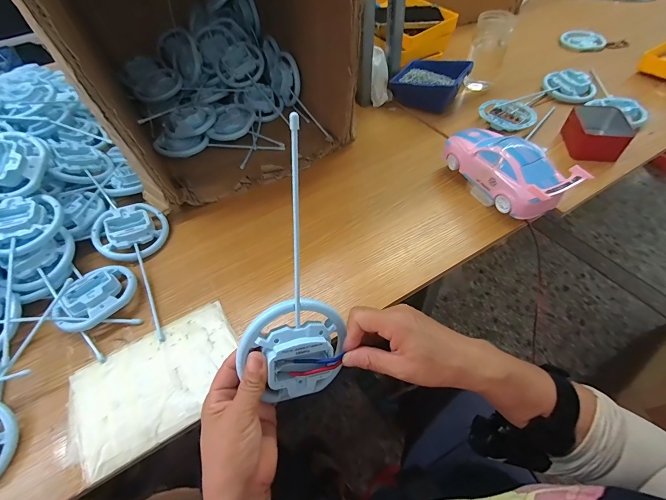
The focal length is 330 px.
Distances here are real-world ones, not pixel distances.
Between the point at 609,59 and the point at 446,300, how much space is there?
2.700 ft

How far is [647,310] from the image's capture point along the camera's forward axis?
1158mm

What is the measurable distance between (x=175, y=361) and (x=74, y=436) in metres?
0.128

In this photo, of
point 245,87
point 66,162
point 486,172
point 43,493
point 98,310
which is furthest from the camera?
point 245,87

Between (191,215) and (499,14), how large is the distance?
2.263 ft

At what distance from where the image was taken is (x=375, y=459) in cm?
100.8

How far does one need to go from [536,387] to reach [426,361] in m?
0.100

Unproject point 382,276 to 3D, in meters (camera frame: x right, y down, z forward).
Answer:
(0.069, 0.037, 0.462)

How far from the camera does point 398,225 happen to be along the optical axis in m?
0.514

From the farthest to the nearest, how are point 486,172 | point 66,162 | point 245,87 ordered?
1. point 245,87
2. point 66,162
3. point 486,172

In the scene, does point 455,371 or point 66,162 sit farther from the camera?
point 66,162

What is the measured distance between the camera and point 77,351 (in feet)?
1.434

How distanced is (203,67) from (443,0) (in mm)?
635

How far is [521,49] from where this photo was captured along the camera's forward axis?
106.6cm

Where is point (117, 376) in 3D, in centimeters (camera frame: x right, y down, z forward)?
(-26.7, 15.7, 40.7)

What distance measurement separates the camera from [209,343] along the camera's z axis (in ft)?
1.380

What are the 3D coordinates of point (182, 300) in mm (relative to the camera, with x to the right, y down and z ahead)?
(-217, 73, 472)

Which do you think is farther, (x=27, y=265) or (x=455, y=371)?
(x=27, y=265)

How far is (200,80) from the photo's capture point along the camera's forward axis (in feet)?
2.366

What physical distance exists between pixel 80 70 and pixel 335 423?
3.488 ft

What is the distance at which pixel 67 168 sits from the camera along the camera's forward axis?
0.550 meters

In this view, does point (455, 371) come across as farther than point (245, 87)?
No

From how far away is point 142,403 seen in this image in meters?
0.384
